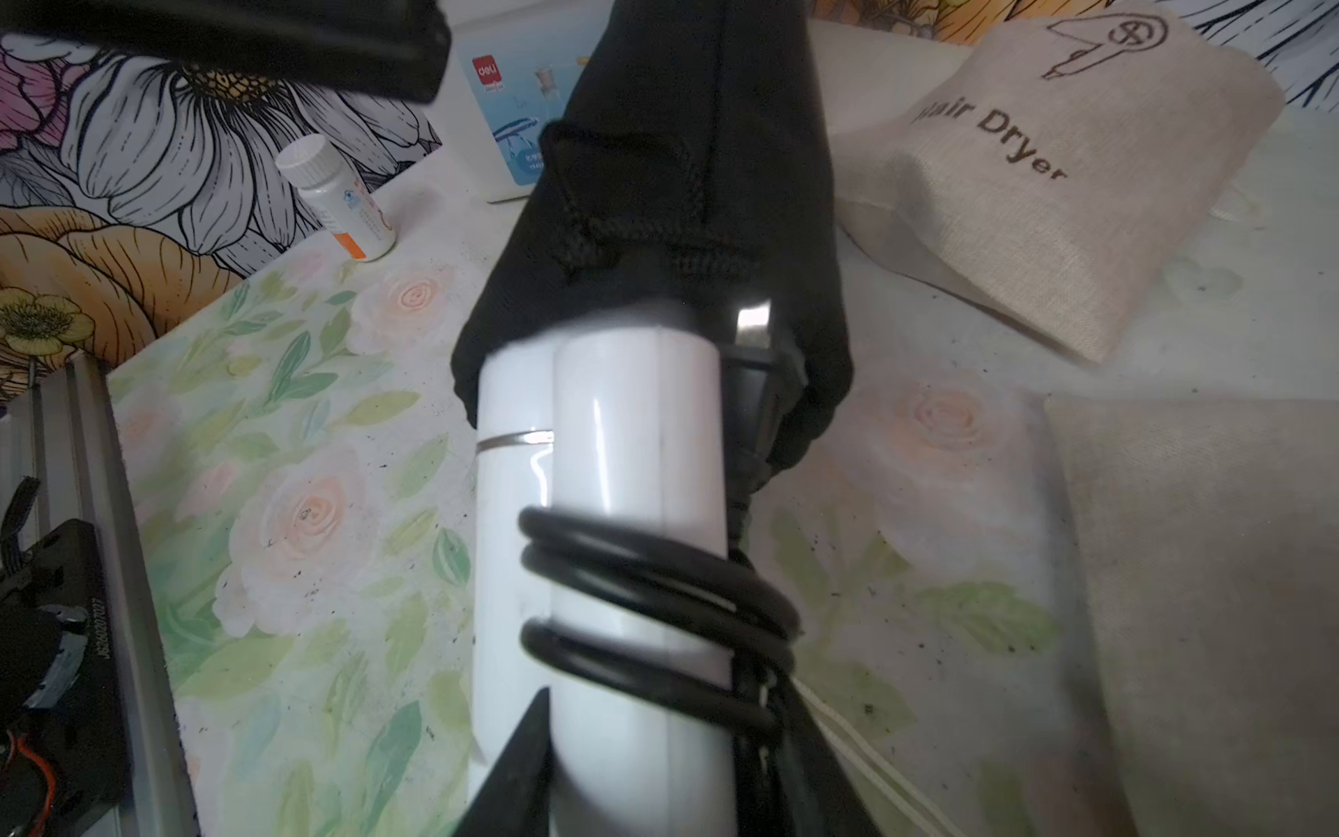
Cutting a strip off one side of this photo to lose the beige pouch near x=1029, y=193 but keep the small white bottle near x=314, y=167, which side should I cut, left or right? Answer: right
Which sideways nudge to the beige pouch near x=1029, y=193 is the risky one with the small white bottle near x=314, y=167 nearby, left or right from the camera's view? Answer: left
